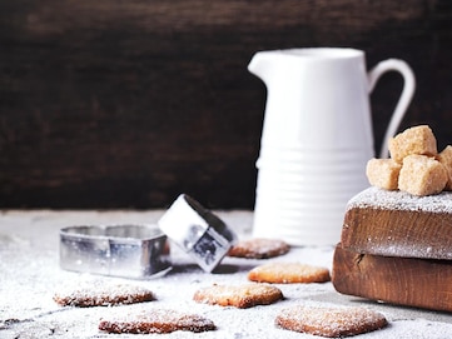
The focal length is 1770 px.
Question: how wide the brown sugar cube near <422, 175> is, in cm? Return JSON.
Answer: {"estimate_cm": 2.4}

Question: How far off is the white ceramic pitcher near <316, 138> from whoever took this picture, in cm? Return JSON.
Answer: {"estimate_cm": 120.8}

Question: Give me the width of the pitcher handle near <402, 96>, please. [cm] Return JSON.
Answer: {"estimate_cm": 3.2}

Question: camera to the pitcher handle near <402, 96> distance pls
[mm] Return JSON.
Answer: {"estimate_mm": 1275}

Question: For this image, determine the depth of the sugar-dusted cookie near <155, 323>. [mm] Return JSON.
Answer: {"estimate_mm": 982}

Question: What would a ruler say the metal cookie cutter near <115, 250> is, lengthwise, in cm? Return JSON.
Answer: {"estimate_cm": 6.8}

